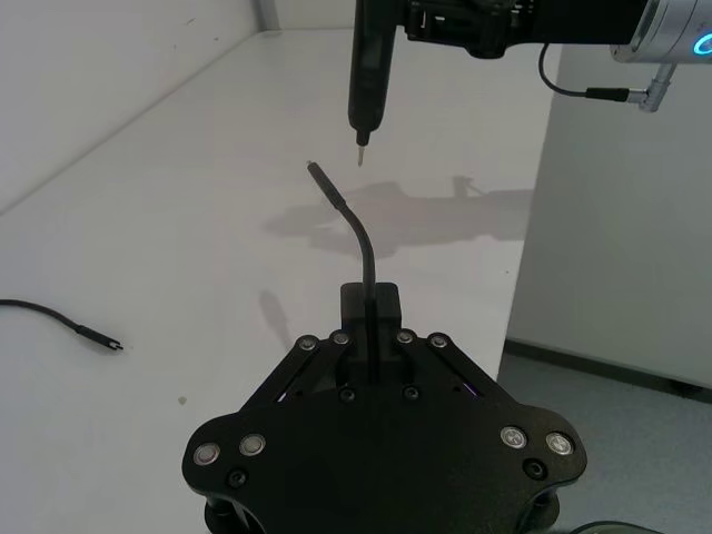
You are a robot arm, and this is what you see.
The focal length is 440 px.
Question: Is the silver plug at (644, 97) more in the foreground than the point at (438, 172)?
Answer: Yes.

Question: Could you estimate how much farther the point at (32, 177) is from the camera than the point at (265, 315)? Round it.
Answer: My estimate is 7 in.

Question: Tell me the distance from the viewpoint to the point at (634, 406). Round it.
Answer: It's roughly 39 in from the lens.

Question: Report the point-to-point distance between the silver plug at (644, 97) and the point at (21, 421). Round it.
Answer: Close to 17 in.

